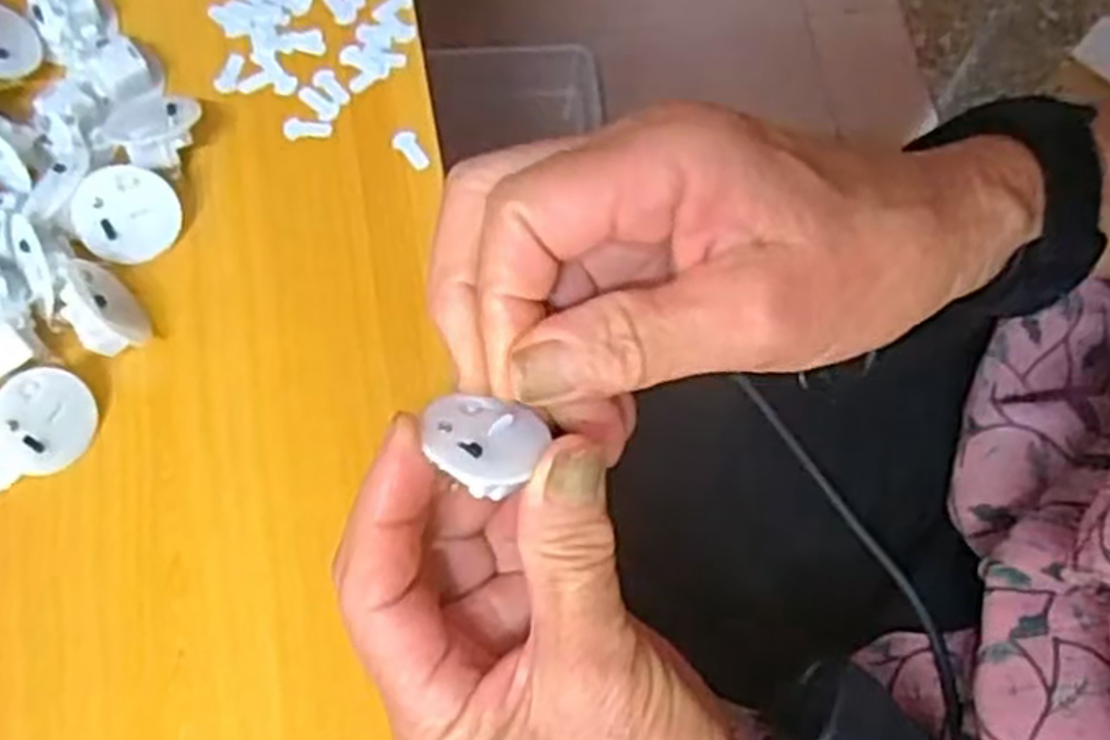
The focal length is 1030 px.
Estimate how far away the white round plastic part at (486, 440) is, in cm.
25.5
